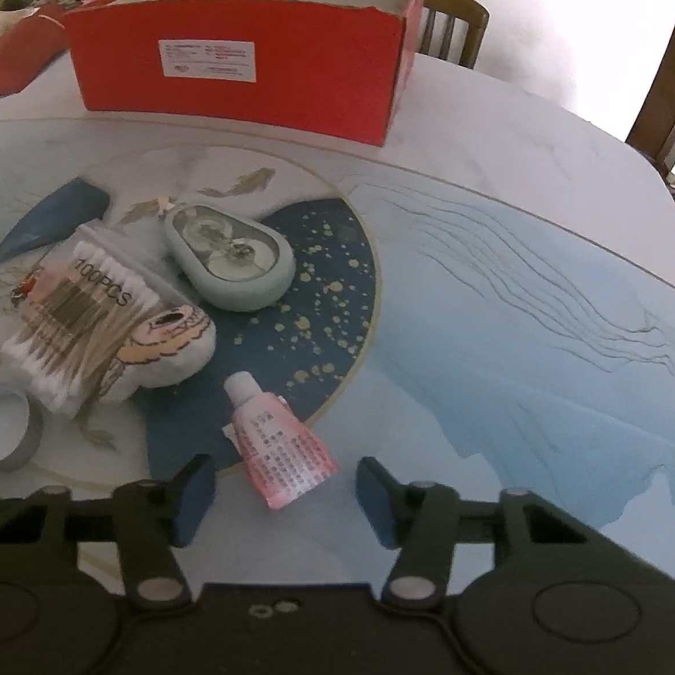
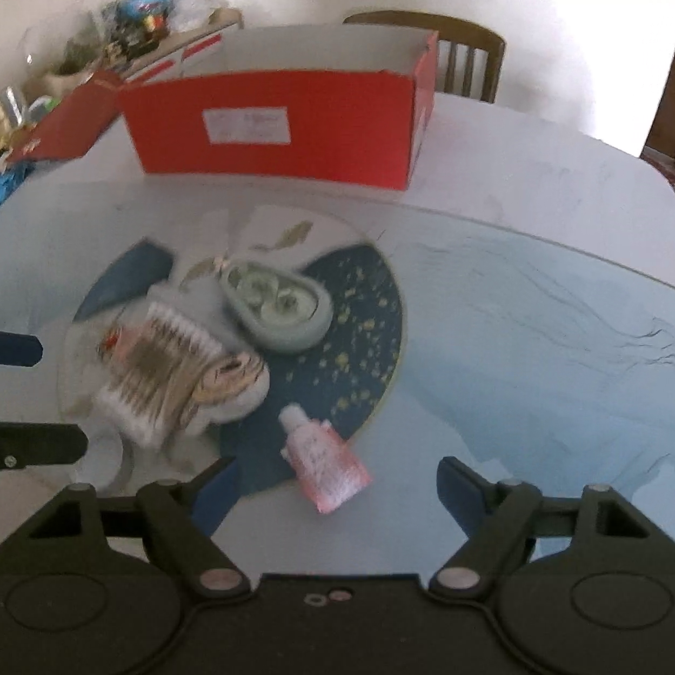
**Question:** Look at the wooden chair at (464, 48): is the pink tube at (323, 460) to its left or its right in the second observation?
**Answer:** left

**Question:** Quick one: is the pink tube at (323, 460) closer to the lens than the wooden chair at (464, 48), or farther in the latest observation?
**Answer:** closer

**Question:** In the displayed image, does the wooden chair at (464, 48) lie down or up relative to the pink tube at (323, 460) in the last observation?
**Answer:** up

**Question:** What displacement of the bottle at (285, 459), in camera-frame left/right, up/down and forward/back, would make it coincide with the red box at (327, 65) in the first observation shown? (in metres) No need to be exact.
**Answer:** right 0.03, up 0.23, forward 0.10

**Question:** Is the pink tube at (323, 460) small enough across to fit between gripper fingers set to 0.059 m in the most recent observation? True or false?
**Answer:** true

